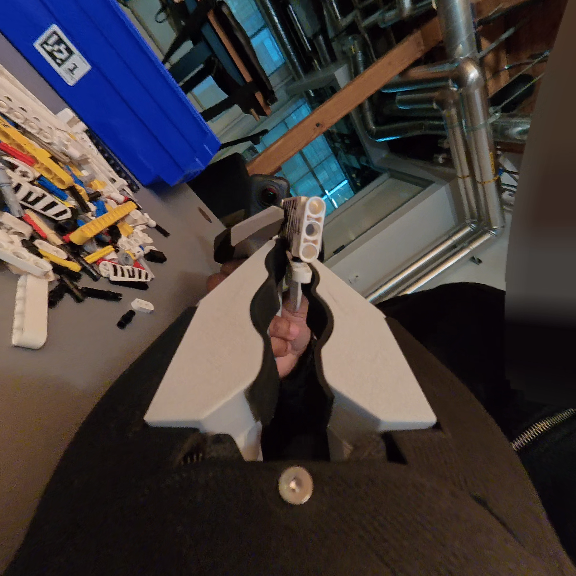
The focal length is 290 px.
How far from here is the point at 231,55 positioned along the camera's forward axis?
52.55 inches

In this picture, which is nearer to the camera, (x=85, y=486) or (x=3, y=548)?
(x=85, y=486)

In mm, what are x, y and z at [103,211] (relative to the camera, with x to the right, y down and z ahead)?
(-135, -57, 221)

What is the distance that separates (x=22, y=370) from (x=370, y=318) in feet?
0.435

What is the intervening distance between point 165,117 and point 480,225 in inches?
135.58

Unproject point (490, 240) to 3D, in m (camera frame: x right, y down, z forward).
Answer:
(2.112, -0.493, 2.892)

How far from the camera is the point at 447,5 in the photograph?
6.656ft

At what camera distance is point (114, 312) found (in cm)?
17.8

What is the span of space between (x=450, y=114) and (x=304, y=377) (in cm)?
295.1

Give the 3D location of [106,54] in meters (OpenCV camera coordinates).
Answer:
(-0.180, -0.234, 0.300)

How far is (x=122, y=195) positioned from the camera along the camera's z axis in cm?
28.5

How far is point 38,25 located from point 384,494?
45.1 centimetres

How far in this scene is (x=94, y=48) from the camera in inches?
11.69

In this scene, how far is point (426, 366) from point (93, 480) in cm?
7.8

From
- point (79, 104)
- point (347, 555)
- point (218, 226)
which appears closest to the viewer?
point (347, 555)

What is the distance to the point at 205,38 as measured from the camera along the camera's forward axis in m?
1.344

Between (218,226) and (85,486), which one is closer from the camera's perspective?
(85,486)

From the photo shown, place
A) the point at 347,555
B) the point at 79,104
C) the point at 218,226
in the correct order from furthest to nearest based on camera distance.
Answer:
the point at 218,226
the point at 79,104
the point at 347,555

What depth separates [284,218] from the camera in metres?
0.147

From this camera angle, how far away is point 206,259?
1.294ft

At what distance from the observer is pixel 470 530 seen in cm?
4.4

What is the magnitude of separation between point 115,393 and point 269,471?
0.144 ft
